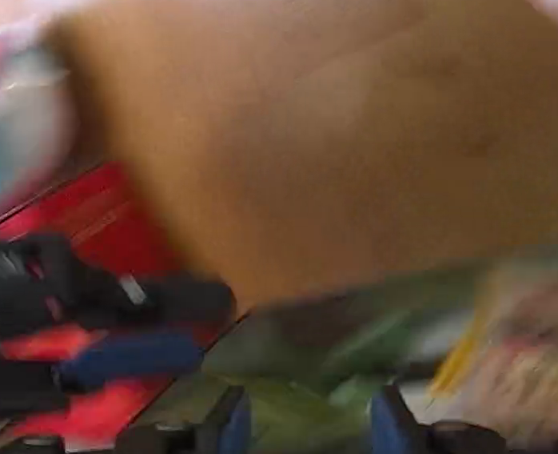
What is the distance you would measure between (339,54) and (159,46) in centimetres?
14.3

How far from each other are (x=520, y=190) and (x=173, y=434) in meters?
0.29

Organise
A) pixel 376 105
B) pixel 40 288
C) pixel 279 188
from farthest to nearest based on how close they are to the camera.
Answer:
pixel 279 188, pixel 376 105, pixel 40 288

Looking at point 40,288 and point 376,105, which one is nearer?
point 40,288

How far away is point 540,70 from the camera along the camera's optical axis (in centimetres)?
29.2

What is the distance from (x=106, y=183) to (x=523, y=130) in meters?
0.28

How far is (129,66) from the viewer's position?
43.6cm

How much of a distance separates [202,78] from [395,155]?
146 millimetres

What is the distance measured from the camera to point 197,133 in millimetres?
432

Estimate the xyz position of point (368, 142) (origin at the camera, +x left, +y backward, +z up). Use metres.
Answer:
(-0.055, -0.368, 0.053)

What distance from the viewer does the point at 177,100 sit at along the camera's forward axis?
42.8 cm

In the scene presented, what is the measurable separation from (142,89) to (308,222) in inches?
6.39

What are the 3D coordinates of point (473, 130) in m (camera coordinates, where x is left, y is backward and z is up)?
(-0.112, -0.331, 0.057)

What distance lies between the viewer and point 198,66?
0.41 m

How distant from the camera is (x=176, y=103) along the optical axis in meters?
0.43

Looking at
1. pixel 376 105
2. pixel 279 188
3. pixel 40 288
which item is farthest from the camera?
pixel 279 188

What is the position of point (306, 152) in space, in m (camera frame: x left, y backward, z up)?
(-0.018, -0.393, 0.049)

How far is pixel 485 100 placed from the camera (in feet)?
1.04

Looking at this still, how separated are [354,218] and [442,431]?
1.018 ft

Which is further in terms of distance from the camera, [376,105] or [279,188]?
[279,188]

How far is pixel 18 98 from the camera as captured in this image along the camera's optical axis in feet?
1.20

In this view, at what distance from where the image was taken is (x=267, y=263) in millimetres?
454

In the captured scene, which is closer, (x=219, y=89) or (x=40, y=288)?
(x=40, y=288)
